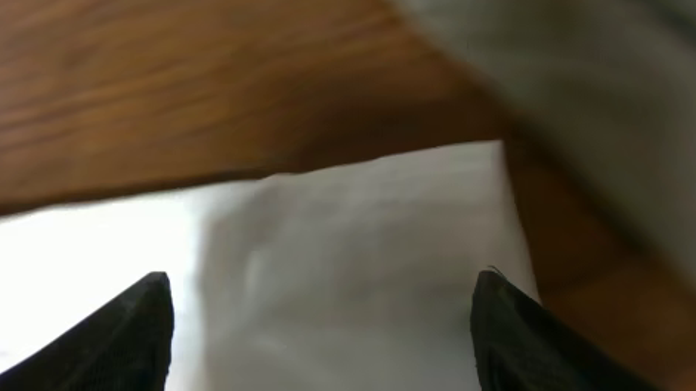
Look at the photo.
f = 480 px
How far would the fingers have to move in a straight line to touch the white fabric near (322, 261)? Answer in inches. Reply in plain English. Straight-line range from the fingertips to the white fabric near (322, 261): 0.6 inches.
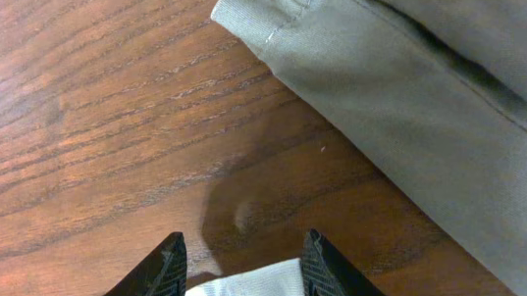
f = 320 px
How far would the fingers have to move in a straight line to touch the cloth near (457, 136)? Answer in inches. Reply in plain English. Straight-line range from the fingertips to the cloth near (457, 136): 2.7 inches.
